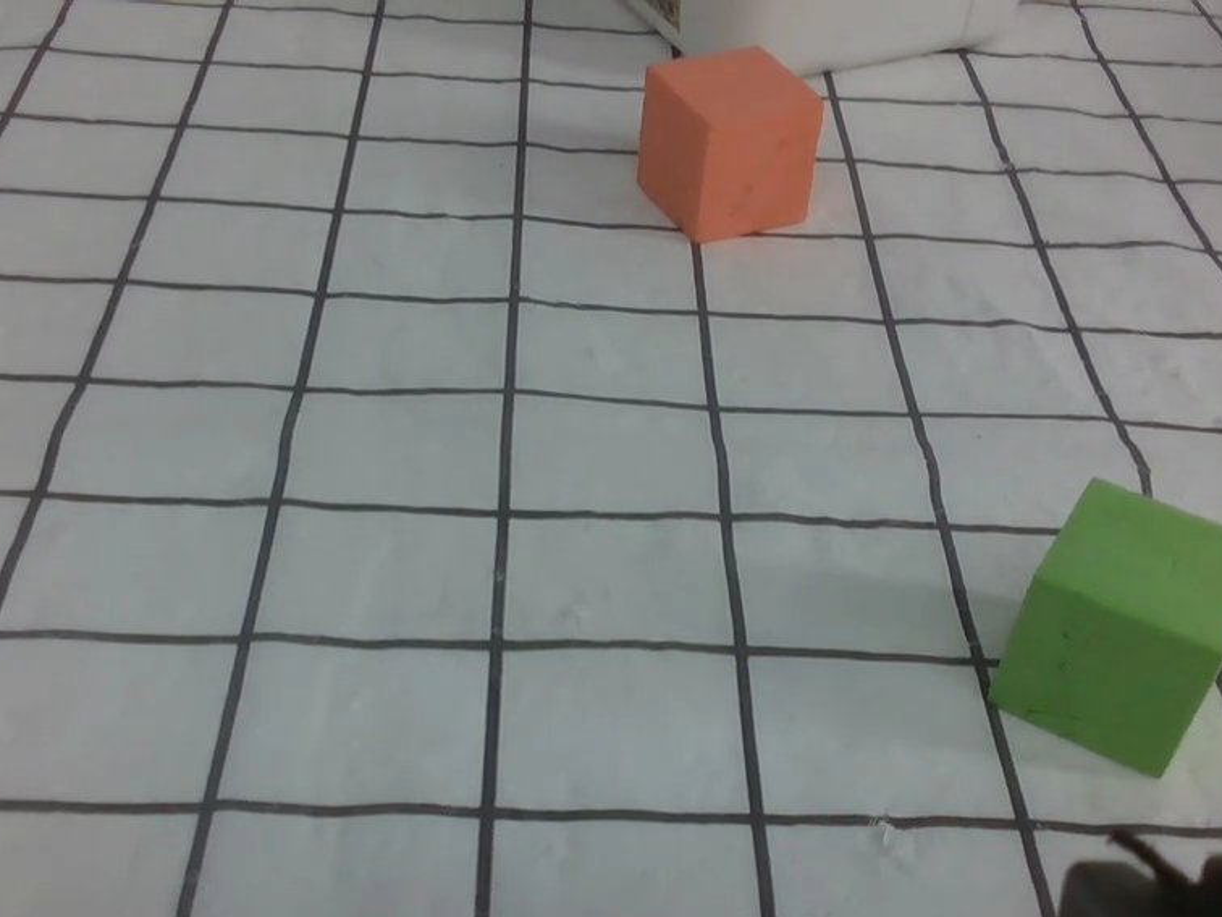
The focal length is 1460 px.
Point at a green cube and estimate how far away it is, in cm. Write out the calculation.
Location: (1125, 629)
Edge pixels: (1075, 741), (1177, 508)
Size in the image = √((1177 - 1075)² + (741 - 508)²) = 254 px
Real size ≈ 4.7 cm
Depth = focal length · real size / size in the image = 1460 · 4.7 / 254 = 27.0 cm
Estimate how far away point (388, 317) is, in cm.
35.7
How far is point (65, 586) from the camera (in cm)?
28.5
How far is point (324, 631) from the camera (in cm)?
28.1
